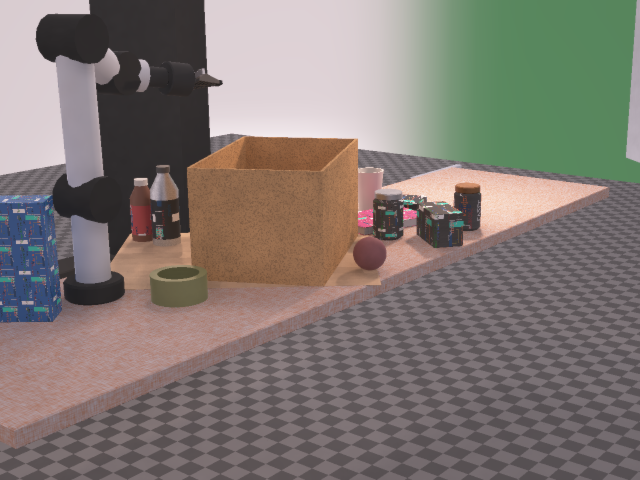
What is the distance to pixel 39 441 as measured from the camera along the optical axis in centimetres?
279.3

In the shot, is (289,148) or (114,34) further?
(114,34)

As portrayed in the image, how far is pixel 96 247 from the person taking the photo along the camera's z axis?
173.3 centimetres

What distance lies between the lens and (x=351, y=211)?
6.841 feet

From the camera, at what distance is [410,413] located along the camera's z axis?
2.940 m

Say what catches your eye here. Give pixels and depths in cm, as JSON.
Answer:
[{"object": "bottle", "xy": [165, 209], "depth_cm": 209.4}, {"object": "ball", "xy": [369, 253], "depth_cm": 188.4}]

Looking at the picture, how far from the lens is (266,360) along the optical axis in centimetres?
336.5

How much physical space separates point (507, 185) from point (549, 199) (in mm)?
196

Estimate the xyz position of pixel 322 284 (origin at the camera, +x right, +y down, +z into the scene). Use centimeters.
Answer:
(0.5, 8.4, 182.3)

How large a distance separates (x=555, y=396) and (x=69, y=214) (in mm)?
1853

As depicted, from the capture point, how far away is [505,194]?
2.577m

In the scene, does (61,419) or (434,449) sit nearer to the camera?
(61,419)

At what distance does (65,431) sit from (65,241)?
223.4cm

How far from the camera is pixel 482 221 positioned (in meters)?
2.296

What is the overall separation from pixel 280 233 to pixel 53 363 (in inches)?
20.25

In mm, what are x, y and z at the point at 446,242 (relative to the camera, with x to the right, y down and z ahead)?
(271, 5, 2078)

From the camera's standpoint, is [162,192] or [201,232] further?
[162,192]

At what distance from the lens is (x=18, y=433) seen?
1.265 meters
